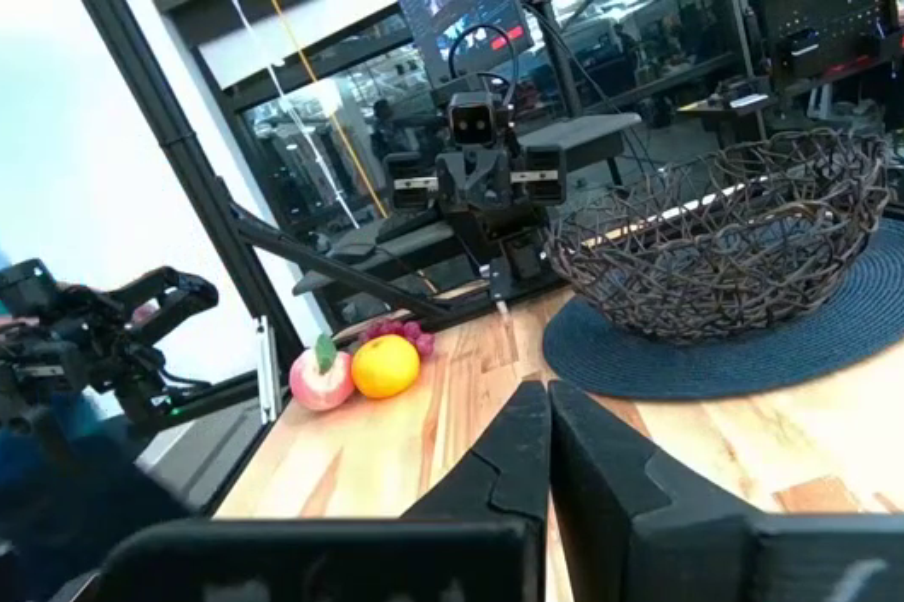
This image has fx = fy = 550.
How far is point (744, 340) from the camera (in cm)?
45.3
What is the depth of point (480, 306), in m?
0.763
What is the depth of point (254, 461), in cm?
58.9
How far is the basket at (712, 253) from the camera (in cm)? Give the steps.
Actual size ≈ 24.9 cm
Edges: (578, 294), (887, 191)
Size in pixels = √((887 − 578)² + (294 − 191)²) = 326 px
Distance from the camera = focal length × actual size ÷ size in pixels = 550 × 24.9 ÷ 326 = 42.0 cm
